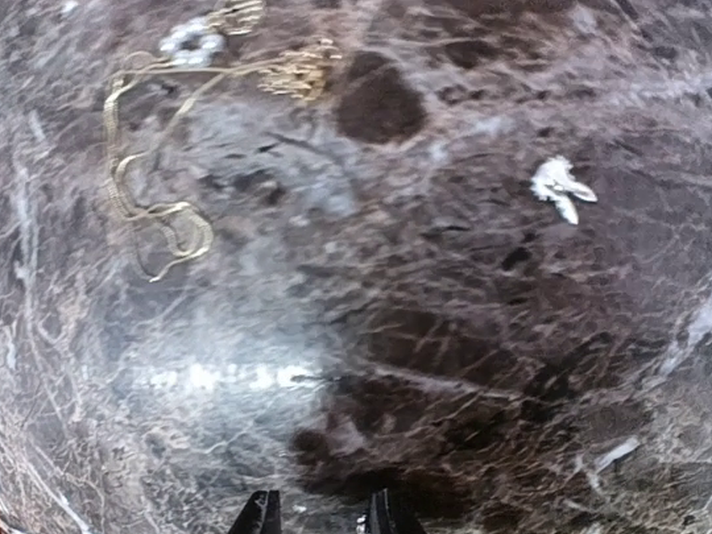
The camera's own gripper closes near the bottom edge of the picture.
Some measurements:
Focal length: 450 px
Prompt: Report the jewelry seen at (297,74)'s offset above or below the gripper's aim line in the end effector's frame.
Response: 0.088 meters up

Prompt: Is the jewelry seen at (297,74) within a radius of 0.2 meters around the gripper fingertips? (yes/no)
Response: Yes

